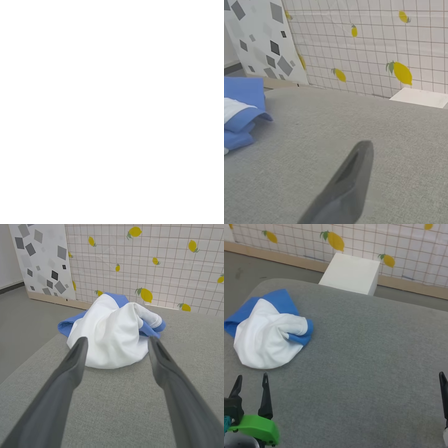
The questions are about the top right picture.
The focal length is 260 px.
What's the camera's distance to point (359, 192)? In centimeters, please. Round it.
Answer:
9cm.
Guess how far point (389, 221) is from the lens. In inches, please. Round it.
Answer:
9in.
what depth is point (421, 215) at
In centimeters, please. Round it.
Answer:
23cm.
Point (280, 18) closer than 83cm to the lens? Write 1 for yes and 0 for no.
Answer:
0
